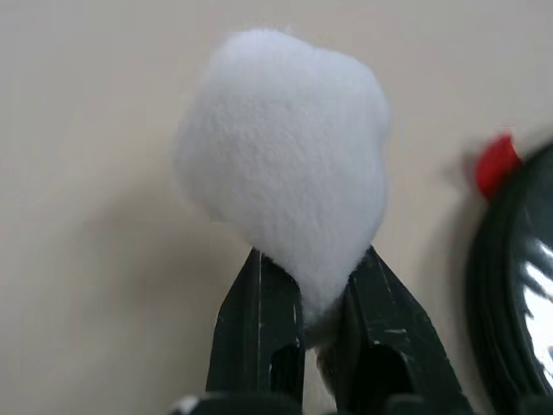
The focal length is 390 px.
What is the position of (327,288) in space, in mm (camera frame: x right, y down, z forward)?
(9, 14, 68)

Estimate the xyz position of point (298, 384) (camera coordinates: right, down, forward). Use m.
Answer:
(0.004, 0.029, 0.064)

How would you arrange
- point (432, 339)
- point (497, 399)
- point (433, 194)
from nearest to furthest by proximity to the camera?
point (432, 339) → point (497, 399) → point (433, 194)

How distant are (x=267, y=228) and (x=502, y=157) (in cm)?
12.7

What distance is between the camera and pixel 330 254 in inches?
2.68

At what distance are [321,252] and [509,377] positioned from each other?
90 millimetres

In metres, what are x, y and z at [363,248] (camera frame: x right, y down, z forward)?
(0.016, 0.007, 0.071)

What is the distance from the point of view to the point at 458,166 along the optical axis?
6.61 inches

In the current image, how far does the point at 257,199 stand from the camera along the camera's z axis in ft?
0.228

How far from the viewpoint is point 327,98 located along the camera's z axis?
7.5 centimetres

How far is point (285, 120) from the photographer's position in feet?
0.233

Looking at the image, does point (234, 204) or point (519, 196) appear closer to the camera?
point (234, 204)

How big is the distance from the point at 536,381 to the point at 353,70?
0.103 metres

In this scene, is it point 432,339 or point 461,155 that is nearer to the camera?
point 432,339

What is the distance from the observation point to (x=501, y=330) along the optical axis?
0.398ft

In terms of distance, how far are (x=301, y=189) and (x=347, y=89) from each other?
0.024m

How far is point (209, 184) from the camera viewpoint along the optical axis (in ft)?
0.246

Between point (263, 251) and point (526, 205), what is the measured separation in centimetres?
11.6

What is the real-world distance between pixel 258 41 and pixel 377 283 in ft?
0.174

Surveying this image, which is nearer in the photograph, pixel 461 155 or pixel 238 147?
pixel 238 147

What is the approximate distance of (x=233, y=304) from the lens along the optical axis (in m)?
0.065

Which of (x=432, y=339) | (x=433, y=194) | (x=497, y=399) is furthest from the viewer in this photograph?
(x=433, y=194)

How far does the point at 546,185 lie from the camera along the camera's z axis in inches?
5.70
